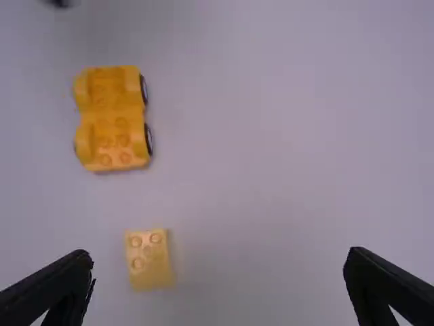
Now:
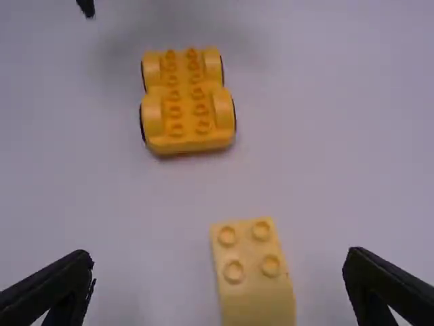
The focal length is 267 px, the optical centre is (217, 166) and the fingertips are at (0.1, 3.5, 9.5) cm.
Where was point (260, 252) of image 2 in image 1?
[154, 251]
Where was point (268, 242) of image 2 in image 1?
[160, 245]
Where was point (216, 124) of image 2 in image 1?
[134, 153]
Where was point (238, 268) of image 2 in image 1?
[140, 261]
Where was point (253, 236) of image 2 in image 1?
[150, 241]
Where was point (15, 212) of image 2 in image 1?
out of view
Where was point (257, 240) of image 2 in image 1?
[153, 244]
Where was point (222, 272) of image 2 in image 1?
[131, 263]
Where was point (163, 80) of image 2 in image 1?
[92, 105]
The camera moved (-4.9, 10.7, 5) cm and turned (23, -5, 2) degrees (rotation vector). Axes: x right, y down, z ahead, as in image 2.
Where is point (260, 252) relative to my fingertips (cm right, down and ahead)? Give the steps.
Same point in image 1: (154, 251)
Lens distortion: small
Corrected for the turn = (154, 251) rotated by (-23, 5, -2) degrees = (172, 394)
Parallax in y = 394 - 252 = 142 px
Pixels from centre = 394 - 166 = 228 px
Depth = (focal length * move down - pixels from centre * move ahead) / parallax = (267 * 10.7 - 228 * 5) / 142 = (2856.9 - 1140) / 142 = 1716.9 / 142 = 12.1 cm
Right of the camera = (x - centre x) * depth / focal length = (260 - 217) * 12.1 / 267 = 1.9 cm
Down from the camera = (y - centre y) * depth / focal length = (252 - 166) * 12.1 / 267 = 3.9 cm
From the fingertips = (right, down, depth) - fingertips = (1.9, 3.9, 12.1) - (0.1, 3.5, 9.5) = (1.8, 0.4, 2.6) cm
Between the fingers? no
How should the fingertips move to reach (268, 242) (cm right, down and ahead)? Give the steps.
Same point in image 1: (160, 245)
Lens distortion: small
Corrected for the turn = (160, 245) rotated by (-23, 5, -2) degrees = (179, 385)
Parallax in y = 385 - 242 = 143 px
Pixels from centre = 385 - 166 = 219 px
Depth = (focal length * move down - pixels from centre * move ahead) / parallax = (267 * 10.7 - 219 * 5) / 143 = (2856.9 - 1095) / 143 = 1761.9 / 143 = 12.3 cm
Right of the camera = (x - centre x) * depth / focal length = (268 - 217) * 12.3 / 267 = 2.3 cm
Down from the camera = (y - centre y) * depth / focal length = (242 - 166) * 12.3 / 267 = 3.5 cm
From the fingertips = (right, down, depth) - fingertips = (2.3, 3.5, 12.3) - (0.1, 3.5, 9.5) = (2.2, 0.0, 2.8) cm
Between the fingers? no
